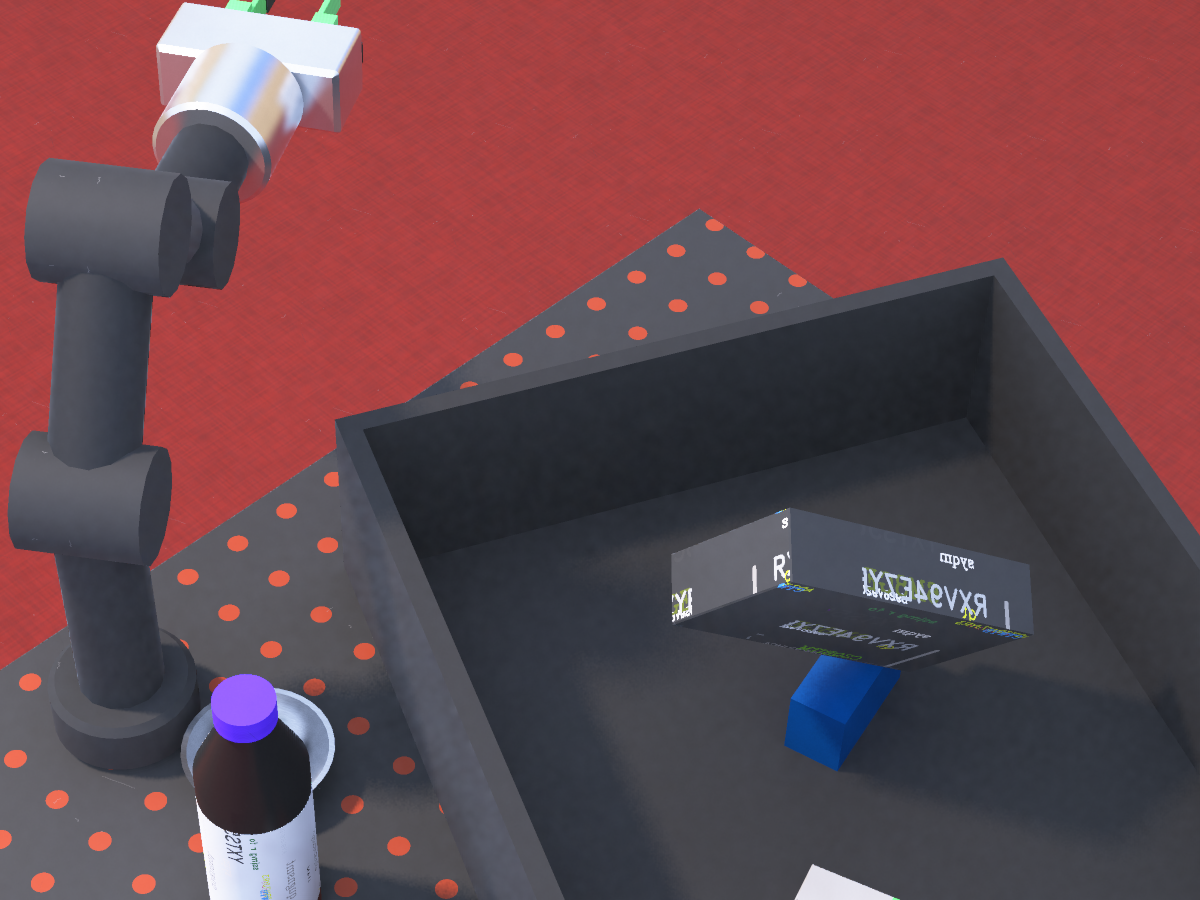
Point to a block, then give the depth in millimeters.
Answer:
(835, 707), 1334 millimeters

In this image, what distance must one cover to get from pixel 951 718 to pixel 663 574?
18.4cm

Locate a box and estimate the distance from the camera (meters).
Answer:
[850, 592], 1.225 meters

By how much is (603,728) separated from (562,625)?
0.075m

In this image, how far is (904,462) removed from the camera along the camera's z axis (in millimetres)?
1513

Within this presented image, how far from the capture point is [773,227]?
3.077 meters

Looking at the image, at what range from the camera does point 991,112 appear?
324.1cm

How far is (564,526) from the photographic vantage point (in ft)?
4.823

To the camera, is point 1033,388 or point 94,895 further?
point 1033,388

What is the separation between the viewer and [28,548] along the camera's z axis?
4.056ft

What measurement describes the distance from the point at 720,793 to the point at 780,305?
0.382 m

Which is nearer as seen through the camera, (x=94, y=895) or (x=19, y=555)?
(x=94, y=895)

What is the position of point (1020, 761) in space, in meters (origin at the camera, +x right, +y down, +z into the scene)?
(0.225, 0.167, 1.365)

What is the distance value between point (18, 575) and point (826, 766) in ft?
4.909

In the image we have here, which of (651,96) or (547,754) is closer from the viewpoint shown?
(547,754)

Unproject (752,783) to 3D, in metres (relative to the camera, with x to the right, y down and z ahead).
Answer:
(0.081, 0.177, 1.350)

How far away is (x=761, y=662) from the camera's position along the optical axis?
1406 millimetres

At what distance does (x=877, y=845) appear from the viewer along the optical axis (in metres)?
1.325

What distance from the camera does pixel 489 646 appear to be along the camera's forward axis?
1.408m
